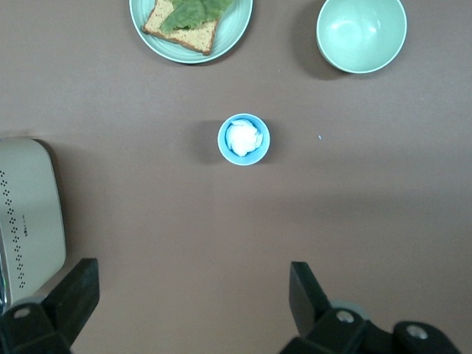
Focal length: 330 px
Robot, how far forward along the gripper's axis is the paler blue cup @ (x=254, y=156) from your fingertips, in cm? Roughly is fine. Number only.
36
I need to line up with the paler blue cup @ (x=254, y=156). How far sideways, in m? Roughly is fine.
right 0.07
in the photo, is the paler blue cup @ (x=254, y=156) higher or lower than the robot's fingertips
higher
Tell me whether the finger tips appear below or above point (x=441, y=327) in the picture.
above
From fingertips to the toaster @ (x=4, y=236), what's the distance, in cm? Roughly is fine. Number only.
38
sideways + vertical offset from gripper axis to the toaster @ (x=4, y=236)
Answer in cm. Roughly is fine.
left 27, down 7
